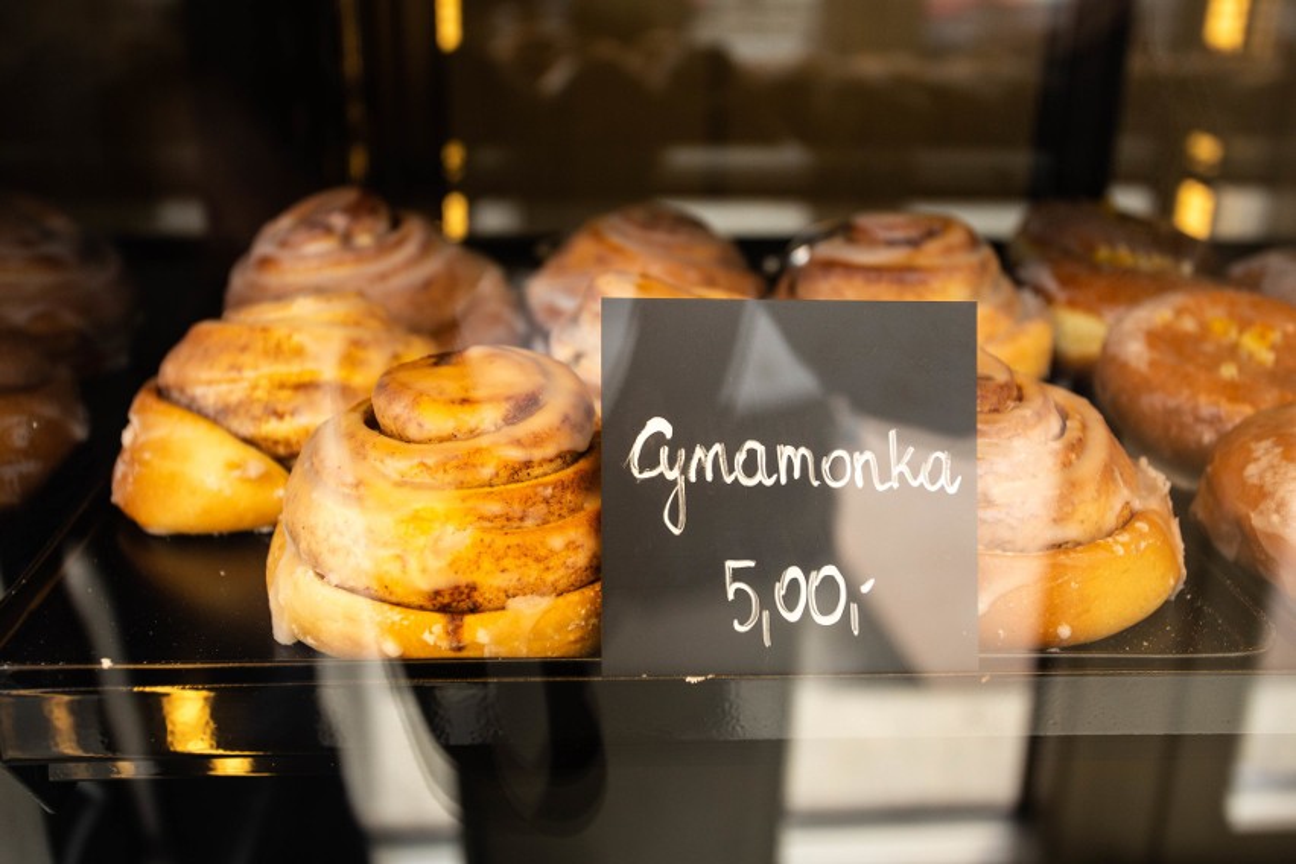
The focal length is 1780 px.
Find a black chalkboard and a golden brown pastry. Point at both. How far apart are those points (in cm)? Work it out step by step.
Black chalkboard: at (788, 486), depth ≈ 47.5 cm
Golden brown pastry: at (446, 514), depth ≈ 49.3 cm
Gap across the image ≈ 9.4 cm
Depth gap = 49.3 - 47.5 = 1.8 cm
Total distance = sqrt(gap across the image^2 + depth gap^2) = sqrt(9.4^2 + 1.8^2) = 9.6 cm
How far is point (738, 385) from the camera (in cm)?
47.3
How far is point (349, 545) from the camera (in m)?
0.50
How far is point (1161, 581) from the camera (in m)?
0.53
